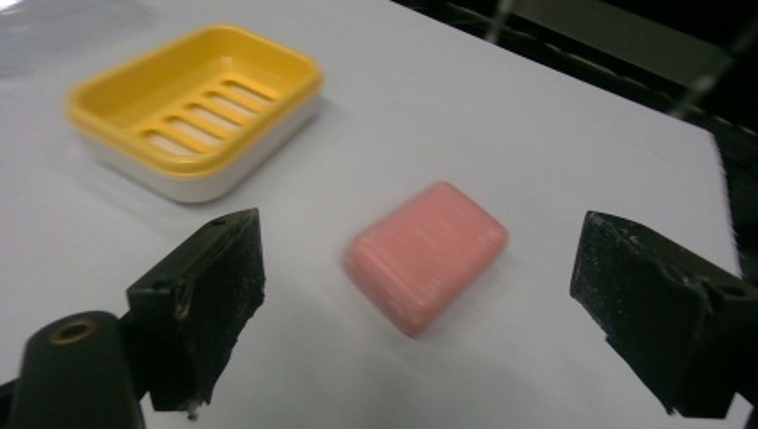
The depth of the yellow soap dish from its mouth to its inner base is 1.0 inches.
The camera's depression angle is 49°.
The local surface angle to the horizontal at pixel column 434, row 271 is 2°.
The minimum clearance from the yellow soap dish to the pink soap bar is 2.9 inches.
